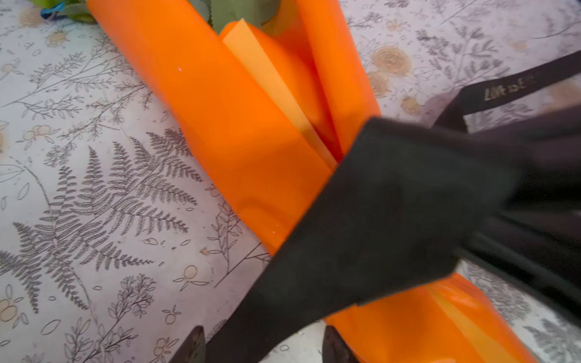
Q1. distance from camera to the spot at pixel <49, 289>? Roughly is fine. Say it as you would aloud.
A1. Thirteen centimetres

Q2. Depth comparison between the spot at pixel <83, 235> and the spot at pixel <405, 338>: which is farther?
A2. The spot at pixel <83, 235>

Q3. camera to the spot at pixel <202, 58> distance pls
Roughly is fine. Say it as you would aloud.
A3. Sixteen centimetres

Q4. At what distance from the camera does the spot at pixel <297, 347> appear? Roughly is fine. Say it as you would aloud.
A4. Fourteen centimetres

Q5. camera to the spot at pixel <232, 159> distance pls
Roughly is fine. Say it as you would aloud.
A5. Fifteen centimetres

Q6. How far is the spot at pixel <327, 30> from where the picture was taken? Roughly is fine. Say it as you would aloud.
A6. Sixteen centimetres

